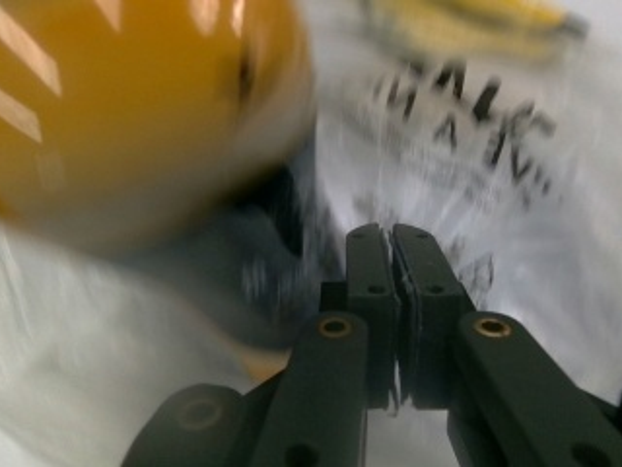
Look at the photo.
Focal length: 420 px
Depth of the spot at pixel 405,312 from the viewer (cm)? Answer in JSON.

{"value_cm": 8.0}

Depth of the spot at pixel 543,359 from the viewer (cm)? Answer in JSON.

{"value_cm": 6.0}

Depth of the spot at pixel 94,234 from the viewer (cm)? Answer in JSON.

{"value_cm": 11.1}

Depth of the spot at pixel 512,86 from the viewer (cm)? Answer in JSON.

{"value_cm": 17.8}

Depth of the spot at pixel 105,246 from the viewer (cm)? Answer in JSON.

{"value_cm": 11.3}

